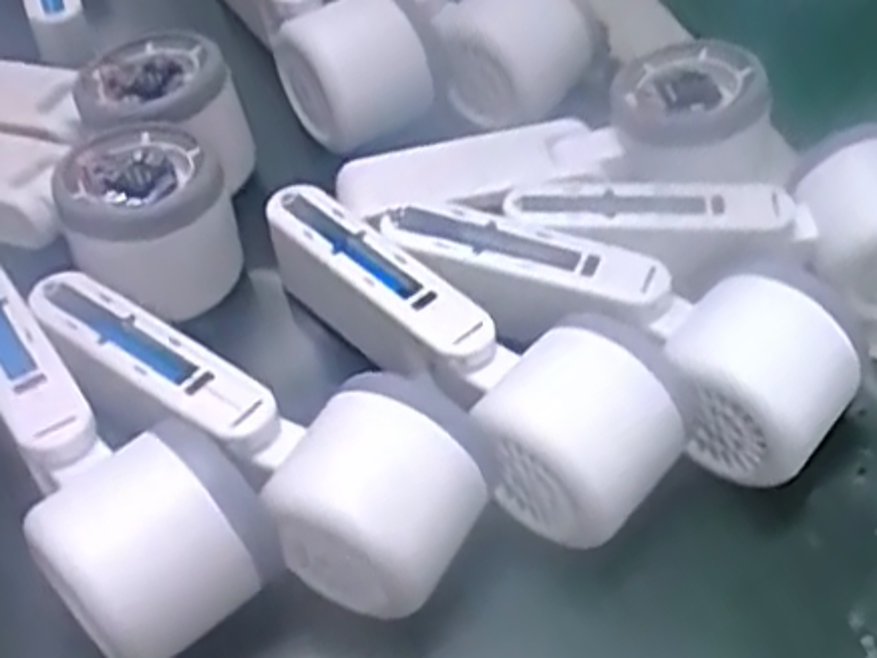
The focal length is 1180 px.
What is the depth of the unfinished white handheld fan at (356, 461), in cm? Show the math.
Edge pixels: (41, 280), (424, 604)
Physical size ≈ 16.2 cm
Size in the image = sqrt((424 - 41)^2 + (604 - 280)^2) = 502 px
Distance from the camera = focal length * physical size / size in the image = 1180 * 16.2 / 502 = 38.1 cm
